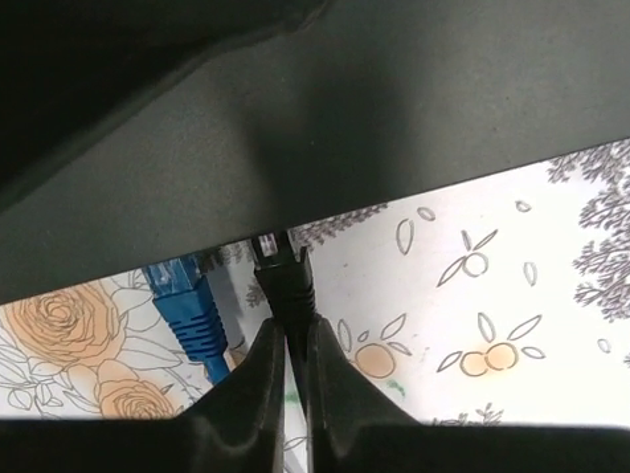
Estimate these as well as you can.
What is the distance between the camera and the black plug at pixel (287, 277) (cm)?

13.6 cm

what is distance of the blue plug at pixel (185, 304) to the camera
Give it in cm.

13.4 cm

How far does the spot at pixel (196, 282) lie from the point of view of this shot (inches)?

5.3 in

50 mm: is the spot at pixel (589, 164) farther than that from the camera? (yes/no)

Yes

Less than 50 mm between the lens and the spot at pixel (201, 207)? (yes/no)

No

